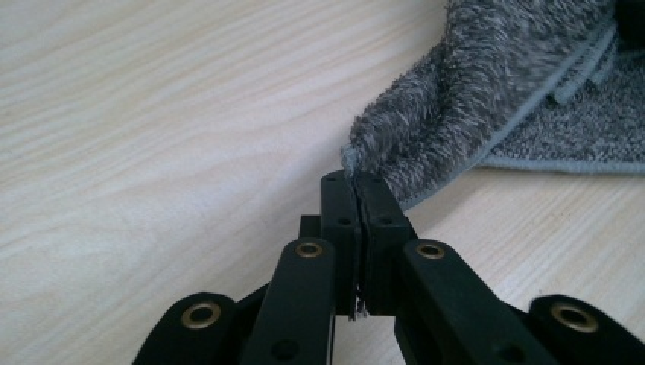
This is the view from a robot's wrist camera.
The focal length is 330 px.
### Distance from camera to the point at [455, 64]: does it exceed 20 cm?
No

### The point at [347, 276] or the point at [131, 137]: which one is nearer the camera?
The point at [347, 276]

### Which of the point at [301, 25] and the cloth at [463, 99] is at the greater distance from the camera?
The point at [301, 25]

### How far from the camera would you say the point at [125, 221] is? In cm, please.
12.4 cm

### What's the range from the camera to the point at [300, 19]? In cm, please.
18.0 cm

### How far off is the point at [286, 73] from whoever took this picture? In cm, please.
16.2 cm

